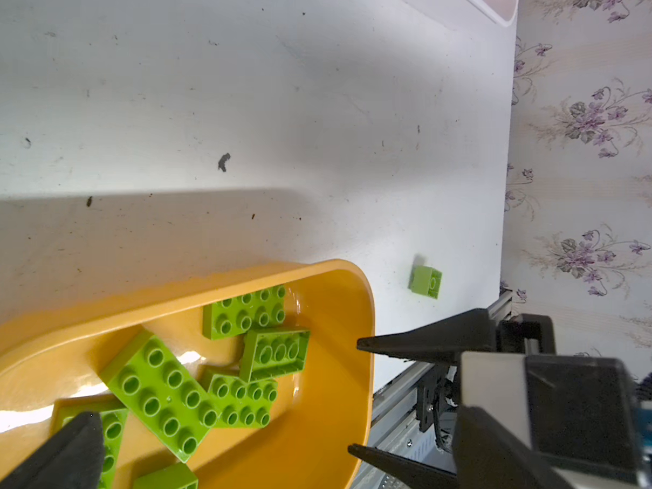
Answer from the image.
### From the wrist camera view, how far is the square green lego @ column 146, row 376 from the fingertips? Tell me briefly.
Approximately 0.124 meters.

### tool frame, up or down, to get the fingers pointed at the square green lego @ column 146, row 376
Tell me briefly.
Go down.

